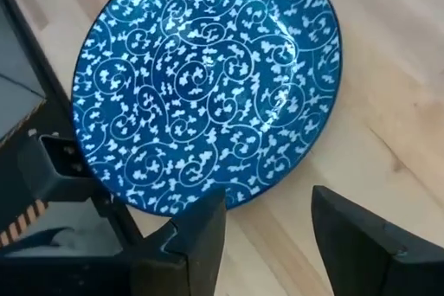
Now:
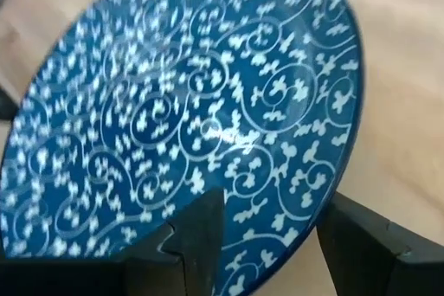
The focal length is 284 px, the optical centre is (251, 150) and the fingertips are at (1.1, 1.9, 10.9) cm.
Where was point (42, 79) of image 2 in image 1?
[111, 7]
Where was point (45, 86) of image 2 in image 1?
[112, 14]
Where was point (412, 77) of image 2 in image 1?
[396, 58]
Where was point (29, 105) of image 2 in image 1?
[98, 27]
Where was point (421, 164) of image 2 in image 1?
[388, 123]
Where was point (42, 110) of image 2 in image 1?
[108, 35]
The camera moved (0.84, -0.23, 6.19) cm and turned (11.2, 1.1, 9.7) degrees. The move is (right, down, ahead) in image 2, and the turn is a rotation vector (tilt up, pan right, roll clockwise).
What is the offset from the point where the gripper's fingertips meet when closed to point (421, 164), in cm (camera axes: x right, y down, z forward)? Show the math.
Match in image 1: (388, 123)
Lens distortion: small
Corrected for the turn = (388, 123) rotated by (-11.2, -1.1, -9.7) degrees = (379, 156)
Shift in x = 379 − 421 = -42 px
Pixels from centre = 379 − 251 = 128 px
Depth = (focal length × move right − pixels from centre × move ahead) / shift = (284 × 0.84 − 128 × 6.19) / (-42) = (238.56 − 792.32) / (-42) = -553.76 / (-42) = 13.2 cm
Right of the camera = (x − centre x) × depth / focal length = (421 − 251) × 13.2 / 284 = 7.9 cm
Down from the camera = (y − centre y) × depth / focal length = (164 − 150) × 13.2 / 284 = 0.7 cm
Offset = (right, down, depth) − fingertips = (7.9, 0.7, 13.2) − (1.1, 1.9, 10.9) = (6.8, -1.2, 2.3) cm
If I closed now, would that point be between the fingertips? no
